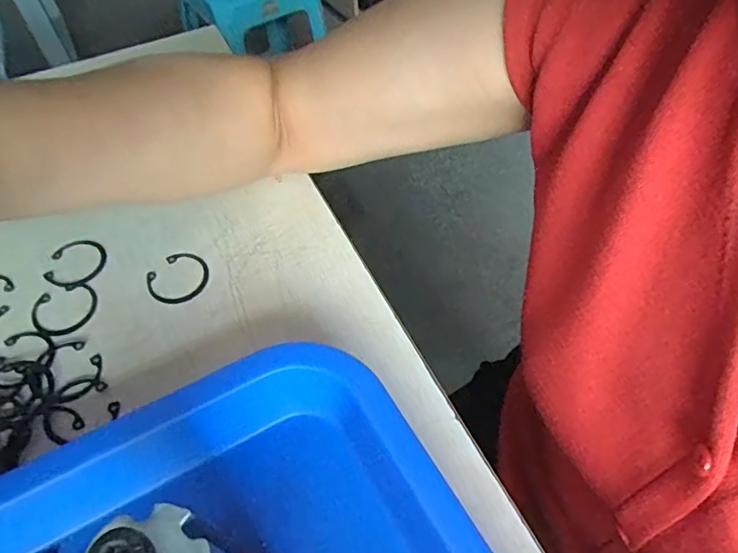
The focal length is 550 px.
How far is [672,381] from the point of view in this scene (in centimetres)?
20.6

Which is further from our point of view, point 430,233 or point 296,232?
point 430,233

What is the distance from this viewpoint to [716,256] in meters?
0.184

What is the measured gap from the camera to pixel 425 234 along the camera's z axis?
49.17 inches

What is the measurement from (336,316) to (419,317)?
936 millimetres

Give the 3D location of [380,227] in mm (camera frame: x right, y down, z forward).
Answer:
(25, -108, 1216)

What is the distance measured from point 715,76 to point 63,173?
0.765ft

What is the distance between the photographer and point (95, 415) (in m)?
0.285

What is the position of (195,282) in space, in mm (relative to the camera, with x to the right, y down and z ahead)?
(-105, 3, 333)

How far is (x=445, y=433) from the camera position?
0.277 metres

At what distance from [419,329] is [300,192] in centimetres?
83.7

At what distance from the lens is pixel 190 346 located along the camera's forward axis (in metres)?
0.308

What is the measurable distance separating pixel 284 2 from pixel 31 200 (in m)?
1.110

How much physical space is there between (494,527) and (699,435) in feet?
0.326

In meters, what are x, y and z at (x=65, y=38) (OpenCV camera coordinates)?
(-0.934, -0.732, 1.699)

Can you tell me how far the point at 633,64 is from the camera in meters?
0.196

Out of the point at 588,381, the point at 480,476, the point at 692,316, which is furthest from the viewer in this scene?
the point at 480,476

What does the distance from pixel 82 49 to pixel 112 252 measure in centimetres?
191.0

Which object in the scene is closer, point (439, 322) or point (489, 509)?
point (489, 509)

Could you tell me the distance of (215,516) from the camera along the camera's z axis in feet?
0.818

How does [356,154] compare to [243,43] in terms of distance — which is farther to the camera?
[243,43]

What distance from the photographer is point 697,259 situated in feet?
0.627

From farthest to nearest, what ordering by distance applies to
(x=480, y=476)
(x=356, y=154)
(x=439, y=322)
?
(x=439, y=322), (x=356, y=154), (x=480, y=476)
